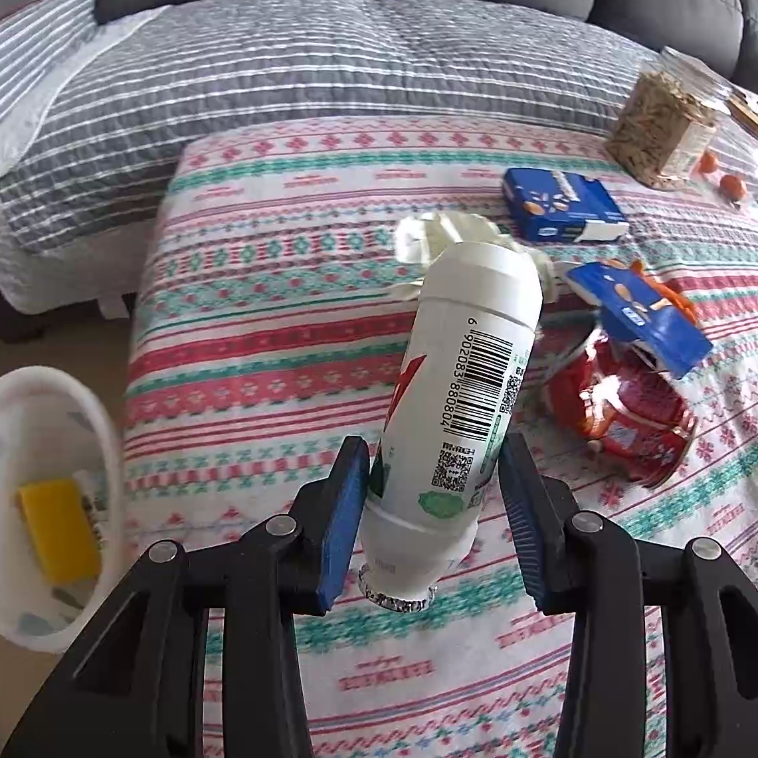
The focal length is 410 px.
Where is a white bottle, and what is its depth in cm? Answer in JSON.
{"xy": [479, 297], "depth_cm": 10.5}
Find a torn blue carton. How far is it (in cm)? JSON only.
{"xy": [553, 204], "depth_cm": 27.9}
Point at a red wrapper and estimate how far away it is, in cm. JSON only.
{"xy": [631, 417], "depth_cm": 18.6}
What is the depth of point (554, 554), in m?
0.069
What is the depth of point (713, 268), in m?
0.326
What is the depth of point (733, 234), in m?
0.384
